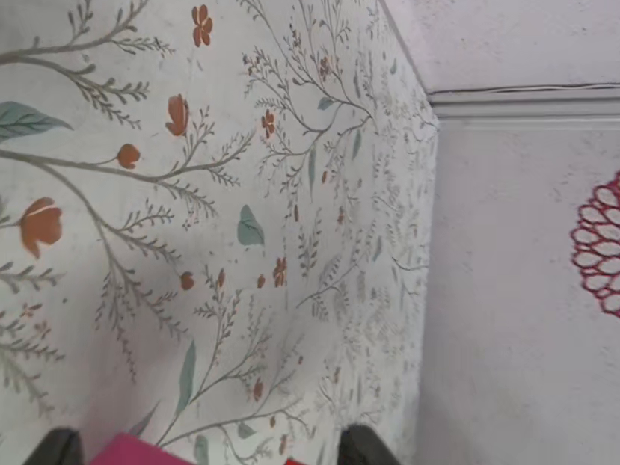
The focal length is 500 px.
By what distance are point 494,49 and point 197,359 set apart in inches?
21.41

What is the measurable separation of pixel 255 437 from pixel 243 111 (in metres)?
0.163

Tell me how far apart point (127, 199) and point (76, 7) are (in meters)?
0.063

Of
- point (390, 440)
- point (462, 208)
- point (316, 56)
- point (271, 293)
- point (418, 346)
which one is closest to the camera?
point (271, 293)

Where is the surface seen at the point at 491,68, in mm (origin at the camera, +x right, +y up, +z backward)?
(225, 200, -672)

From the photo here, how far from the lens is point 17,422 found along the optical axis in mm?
133

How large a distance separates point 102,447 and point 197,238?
3.20 inches

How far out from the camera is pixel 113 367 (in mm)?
170

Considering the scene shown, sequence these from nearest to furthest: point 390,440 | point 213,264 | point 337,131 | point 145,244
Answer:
1. point 145,244
2. point 213,264
3. point 337,131
4. point 390,440

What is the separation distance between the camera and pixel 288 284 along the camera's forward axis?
0.304m

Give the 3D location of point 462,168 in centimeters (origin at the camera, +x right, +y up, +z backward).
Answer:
(22.3, 9.6, -80.8)

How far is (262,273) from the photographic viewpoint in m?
0.272

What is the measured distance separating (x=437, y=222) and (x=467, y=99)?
178mm

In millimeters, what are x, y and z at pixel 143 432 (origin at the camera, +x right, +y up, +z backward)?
(-64, -70, -191)

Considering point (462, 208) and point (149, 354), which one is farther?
point (462, 208)

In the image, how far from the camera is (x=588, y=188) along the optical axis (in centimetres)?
74.8

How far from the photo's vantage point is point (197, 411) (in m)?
0.225

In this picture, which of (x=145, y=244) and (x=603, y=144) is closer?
(x=145, y=244)

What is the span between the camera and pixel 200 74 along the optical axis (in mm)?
201

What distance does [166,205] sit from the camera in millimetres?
189

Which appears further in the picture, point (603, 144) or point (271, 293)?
point (603, 144)

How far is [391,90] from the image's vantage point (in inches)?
19.35

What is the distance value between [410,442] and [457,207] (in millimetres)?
318
